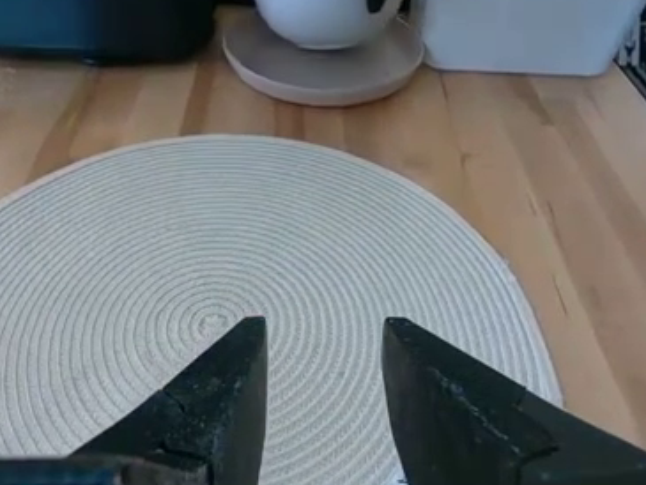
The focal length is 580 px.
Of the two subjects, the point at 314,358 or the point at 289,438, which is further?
the point at 314,358

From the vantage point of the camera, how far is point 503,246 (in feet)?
1.257

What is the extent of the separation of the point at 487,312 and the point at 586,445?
0.285 m

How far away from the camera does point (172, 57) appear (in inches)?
20.15

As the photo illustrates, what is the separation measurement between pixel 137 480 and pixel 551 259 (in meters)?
0.377

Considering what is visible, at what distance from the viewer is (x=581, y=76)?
55.7 centimetres

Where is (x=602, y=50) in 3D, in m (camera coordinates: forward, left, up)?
(0.537, -0.251, 0.173)

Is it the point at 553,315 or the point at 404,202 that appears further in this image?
the point at 404,202

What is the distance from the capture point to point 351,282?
13.67 inches

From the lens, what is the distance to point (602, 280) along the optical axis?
1.208 ft

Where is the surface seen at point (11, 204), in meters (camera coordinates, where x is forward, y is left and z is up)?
(0.372, 0.212, 0.026)

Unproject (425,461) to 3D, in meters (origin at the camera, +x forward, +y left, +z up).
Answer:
(0.085, -0.015, -0.032)

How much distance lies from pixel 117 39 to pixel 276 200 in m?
0.232

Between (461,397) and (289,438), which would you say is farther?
(289,438)

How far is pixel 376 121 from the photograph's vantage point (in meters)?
0.480

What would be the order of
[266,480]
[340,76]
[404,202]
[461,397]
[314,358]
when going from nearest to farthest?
[461,397] < [266,480] < [314,358] < [404,202] < [340,76]

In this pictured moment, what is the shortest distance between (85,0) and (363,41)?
24.5cm

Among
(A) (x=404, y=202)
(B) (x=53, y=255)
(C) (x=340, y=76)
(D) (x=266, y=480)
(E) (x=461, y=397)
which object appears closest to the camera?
(E) (x=461, y=397)

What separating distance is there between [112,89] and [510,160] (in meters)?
0.336

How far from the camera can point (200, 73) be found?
0.517 m

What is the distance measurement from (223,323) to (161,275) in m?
0.053

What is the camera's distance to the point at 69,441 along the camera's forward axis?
0.857 ft

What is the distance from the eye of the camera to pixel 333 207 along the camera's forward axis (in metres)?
0.394
